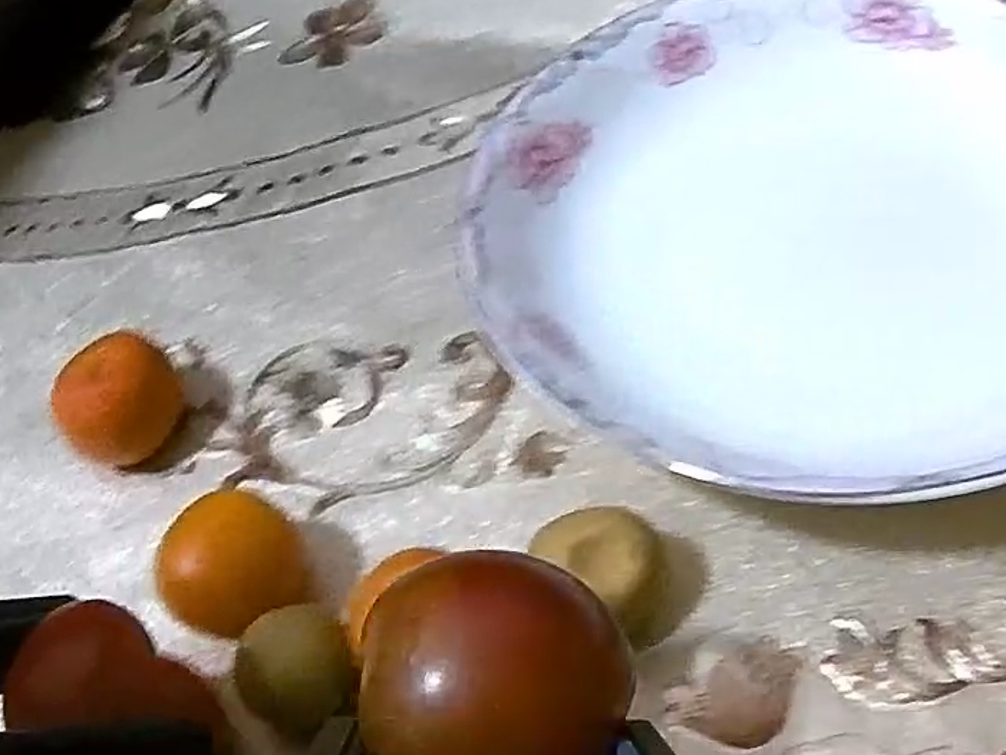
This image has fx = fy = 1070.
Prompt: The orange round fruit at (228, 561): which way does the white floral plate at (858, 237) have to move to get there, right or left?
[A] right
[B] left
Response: B

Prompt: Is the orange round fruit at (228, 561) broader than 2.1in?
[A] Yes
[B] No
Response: B

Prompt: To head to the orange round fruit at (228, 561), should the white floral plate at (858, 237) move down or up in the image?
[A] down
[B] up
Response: A

